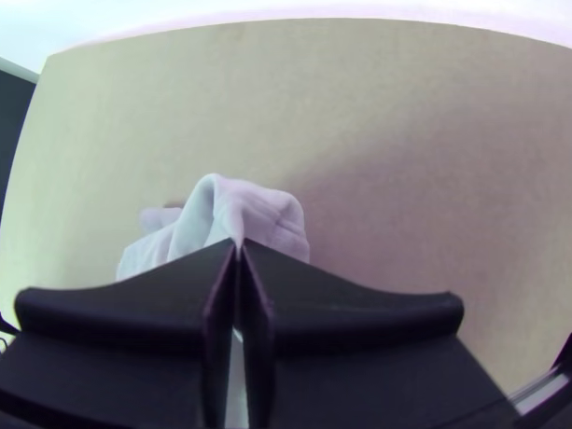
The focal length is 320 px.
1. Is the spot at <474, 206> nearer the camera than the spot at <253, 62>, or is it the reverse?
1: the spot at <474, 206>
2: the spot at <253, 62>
1: the spot at <474, 206>
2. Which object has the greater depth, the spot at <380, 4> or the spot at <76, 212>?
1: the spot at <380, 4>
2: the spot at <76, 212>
2: the spot at <76, 212>
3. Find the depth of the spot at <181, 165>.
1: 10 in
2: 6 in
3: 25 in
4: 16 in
1: 10 in
